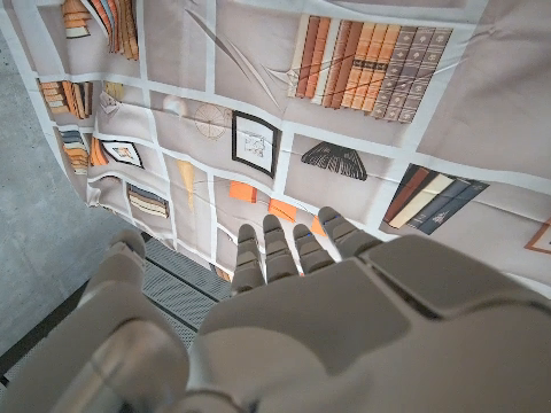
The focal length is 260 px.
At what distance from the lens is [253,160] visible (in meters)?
0.53

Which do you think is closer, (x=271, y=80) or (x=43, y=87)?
(x=271, y=80)

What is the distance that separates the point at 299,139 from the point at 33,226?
45.90 inches

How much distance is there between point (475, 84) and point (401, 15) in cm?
11.9

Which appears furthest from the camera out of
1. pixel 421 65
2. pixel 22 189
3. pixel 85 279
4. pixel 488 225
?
pixel 85 279

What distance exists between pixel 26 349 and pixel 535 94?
1.75 meters

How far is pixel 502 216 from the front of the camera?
0.41m

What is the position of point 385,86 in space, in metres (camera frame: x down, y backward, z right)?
(-0.152, -0.383, 0.148)

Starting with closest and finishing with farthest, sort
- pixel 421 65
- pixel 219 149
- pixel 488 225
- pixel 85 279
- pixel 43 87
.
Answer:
pixel 421 65
pixel 488 225
pixel 219 149
pixel 43 87
pixel 85 279

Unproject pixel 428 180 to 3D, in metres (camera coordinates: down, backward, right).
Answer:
(-0.035, -0.418, 0.223)

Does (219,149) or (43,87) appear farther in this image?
(43,87)

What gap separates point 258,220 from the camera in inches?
23.31

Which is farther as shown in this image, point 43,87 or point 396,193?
point 43,87

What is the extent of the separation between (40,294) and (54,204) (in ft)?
1.40

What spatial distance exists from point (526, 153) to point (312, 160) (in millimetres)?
265

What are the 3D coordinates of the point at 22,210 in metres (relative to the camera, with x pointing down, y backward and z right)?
(0.014, -0.877, -0.998)

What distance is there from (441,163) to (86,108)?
826 mm

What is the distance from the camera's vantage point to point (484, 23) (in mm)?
325

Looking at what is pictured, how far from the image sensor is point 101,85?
0.56 metres

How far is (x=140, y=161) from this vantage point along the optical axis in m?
0.67

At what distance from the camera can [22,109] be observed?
778 millimetres

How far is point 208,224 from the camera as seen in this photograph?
67.5cm

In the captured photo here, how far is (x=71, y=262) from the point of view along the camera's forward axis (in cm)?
117.7
